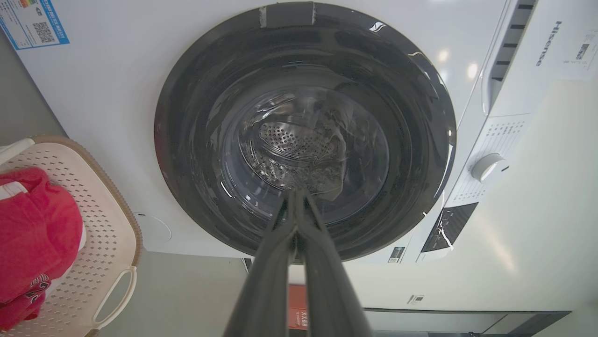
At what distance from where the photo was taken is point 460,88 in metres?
0.31

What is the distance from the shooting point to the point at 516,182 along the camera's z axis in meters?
0.43

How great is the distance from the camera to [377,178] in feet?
1.38

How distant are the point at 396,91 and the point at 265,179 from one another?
298 millimetres

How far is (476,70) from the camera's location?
0.956 ft

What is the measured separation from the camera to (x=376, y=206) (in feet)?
1.43

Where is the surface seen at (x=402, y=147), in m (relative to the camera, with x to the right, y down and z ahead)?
(0.171, -0.021, 0.362)

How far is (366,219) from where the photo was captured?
449mm

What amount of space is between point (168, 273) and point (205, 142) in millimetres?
548

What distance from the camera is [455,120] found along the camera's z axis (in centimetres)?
30.8

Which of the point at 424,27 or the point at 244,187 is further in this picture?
the point at 244,187

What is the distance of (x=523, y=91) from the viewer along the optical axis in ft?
0.98

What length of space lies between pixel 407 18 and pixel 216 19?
0.24 meters

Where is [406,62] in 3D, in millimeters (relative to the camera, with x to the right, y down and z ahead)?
(139, -123, 282)

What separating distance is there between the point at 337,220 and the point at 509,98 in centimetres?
35.0

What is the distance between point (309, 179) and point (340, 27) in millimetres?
293

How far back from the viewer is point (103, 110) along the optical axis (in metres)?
0.39

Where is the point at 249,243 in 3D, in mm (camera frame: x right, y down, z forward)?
(-99, 177, 487)

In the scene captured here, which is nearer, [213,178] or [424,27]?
[424,27]

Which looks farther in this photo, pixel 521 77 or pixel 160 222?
pixel 160 222

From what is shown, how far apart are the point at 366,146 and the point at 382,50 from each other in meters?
0.17
